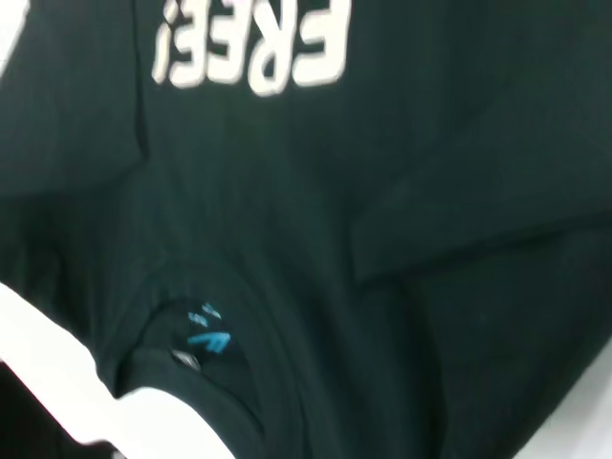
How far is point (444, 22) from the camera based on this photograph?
0.236 meters

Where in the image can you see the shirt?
(382, 240)

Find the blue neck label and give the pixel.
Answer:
(206, 330)
